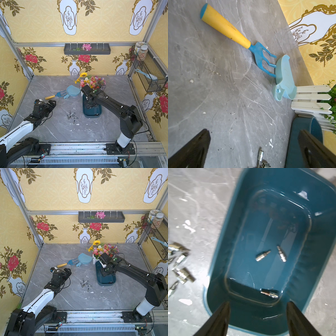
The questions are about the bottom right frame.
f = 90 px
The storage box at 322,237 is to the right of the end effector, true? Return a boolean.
true
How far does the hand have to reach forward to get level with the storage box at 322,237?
approximately 3.8in
